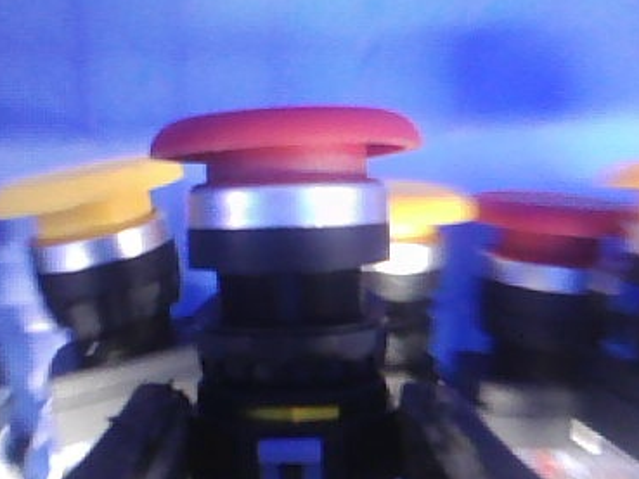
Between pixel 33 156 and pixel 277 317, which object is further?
pixel 33 156

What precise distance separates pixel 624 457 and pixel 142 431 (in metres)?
0.11

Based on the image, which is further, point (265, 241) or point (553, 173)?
point (553, 173)

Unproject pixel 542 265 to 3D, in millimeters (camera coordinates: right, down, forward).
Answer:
(46, 5, 177)

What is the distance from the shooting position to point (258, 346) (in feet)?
0.37

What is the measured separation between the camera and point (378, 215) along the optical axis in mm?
117

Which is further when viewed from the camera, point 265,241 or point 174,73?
point 174,73

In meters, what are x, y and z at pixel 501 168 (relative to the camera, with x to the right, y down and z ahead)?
(0.045, -0.018, 0.214)

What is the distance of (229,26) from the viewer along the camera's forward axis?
19.7cm

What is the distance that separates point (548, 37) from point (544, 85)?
0.037ft

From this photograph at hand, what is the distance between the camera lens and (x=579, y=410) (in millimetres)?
177

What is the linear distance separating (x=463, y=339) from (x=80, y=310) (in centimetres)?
9.7

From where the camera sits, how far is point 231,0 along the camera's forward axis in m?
0.20

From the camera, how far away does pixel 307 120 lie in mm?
110

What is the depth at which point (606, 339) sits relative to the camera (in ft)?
0.58

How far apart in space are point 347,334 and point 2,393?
3.31 inches

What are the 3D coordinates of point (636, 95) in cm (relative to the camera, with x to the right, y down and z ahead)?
(7.7, -3.5, 21.3)

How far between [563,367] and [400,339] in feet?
0.11

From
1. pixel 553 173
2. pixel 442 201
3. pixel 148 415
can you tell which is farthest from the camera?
pixel 553 173

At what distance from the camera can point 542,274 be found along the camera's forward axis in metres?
0.18

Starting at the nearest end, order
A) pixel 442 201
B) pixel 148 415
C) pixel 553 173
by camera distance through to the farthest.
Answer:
pixel 148 415 → pixel 442 201 → pixel 553 173

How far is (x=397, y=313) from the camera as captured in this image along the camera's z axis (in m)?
0.17
